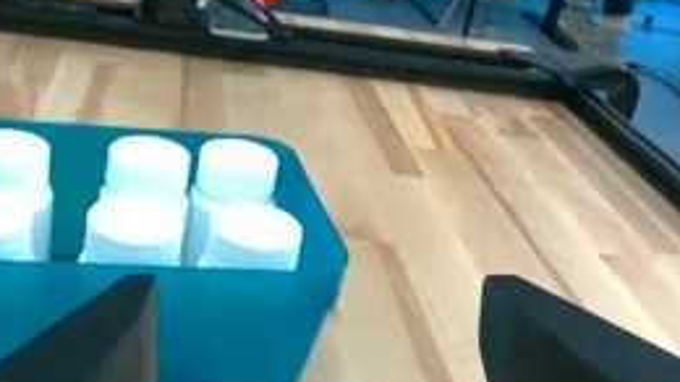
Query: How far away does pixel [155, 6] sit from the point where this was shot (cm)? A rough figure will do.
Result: 71cm
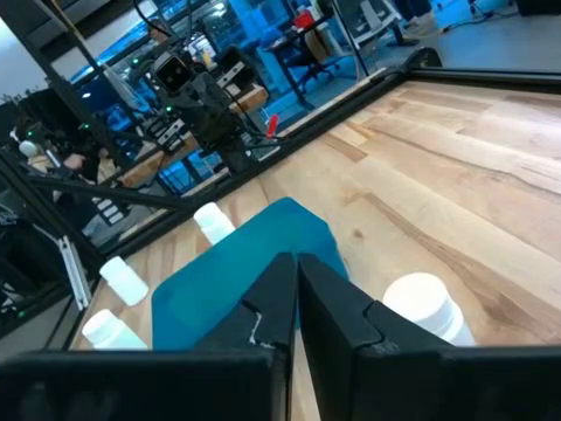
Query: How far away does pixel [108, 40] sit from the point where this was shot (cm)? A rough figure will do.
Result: 422cm
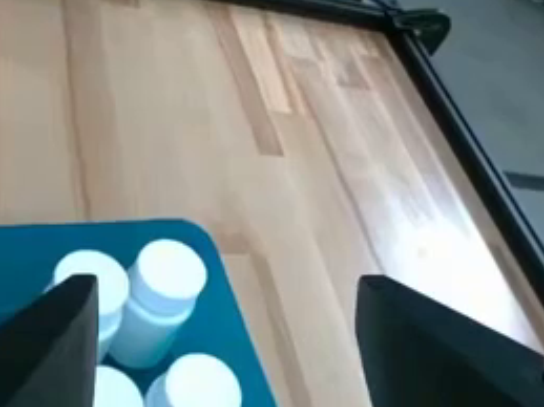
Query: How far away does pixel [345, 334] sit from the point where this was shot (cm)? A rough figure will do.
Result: 45cm
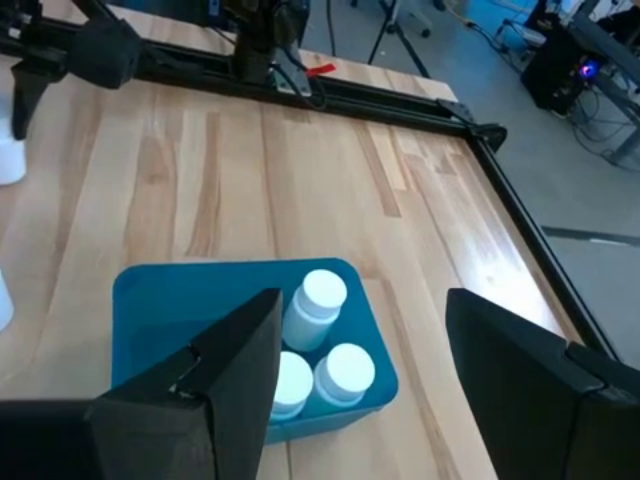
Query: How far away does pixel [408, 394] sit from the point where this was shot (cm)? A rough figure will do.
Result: 38cm
